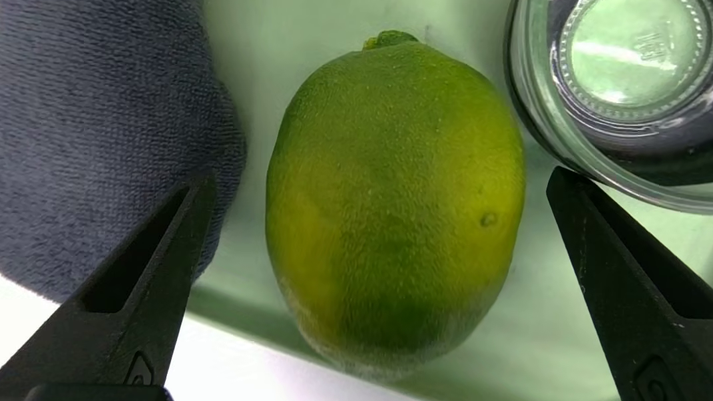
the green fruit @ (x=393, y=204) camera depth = 9 centimetres.
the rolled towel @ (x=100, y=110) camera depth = 11 centimetres.
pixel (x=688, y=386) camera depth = 7 centimetres.
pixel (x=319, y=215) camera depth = 9 centimetres.
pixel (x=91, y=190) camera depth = 11 centimetres.
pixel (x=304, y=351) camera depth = 16 centimetres.
